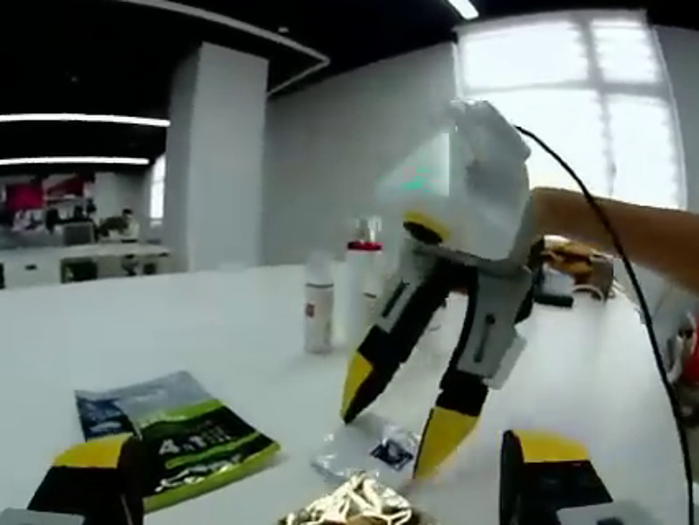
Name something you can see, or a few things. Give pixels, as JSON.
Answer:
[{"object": "clear sachet", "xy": [372, 450]}]

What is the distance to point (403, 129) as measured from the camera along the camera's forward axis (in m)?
2.675

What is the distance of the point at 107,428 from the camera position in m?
0.182

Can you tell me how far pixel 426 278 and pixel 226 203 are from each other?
275.9 cm

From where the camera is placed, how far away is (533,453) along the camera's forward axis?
0.268 ft

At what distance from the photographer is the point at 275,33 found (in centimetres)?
247.3

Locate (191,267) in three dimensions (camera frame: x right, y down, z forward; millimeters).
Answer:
(-1238, 31, 2549)

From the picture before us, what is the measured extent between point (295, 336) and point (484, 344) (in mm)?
313

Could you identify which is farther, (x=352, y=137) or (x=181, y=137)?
(x=352, y=137)

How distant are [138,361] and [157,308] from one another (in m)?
0.242

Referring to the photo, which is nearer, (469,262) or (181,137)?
(469,262)

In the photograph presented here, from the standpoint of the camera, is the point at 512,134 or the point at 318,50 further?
the point at 318,50

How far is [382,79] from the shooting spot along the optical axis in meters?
2.790

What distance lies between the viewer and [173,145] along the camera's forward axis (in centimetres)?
271.5

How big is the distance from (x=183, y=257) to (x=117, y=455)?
2777 millimetres

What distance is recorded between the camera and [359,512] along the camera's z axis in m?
0.148

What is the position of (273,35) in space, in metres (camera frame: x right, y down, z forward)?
(-0.588, -1.947, 2.469)

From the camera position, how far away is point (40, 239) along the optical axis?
104.20 inches
